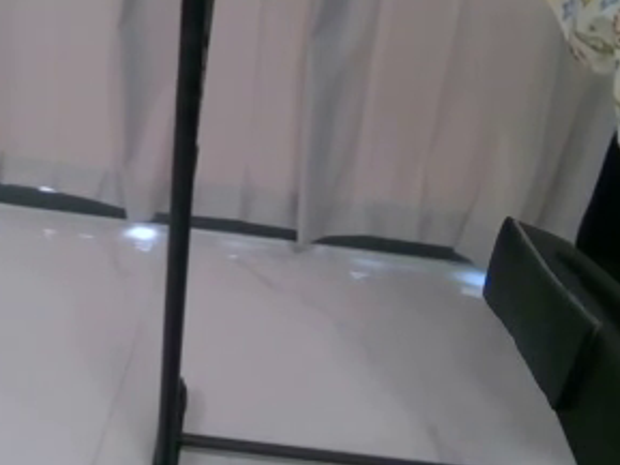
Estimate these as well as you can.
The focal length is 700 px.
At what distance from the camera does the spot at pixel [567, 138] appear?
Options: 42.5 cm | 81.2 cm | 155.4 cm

155.4 cm

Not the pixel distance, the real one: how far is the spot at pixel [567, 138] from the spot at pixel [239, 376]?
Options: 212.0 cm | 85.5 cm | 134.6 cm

85.5 cm

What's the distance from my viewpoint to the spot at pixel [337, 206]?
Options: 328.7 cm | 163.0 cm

163.0 cm

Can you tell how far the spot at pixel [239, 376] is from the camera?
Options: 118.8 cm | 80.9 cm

118.8 cm

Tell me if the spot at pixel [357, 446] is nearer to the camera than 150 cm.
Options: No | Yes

Yes

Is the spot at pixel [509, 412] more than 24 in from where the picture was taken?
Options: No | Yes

Yes

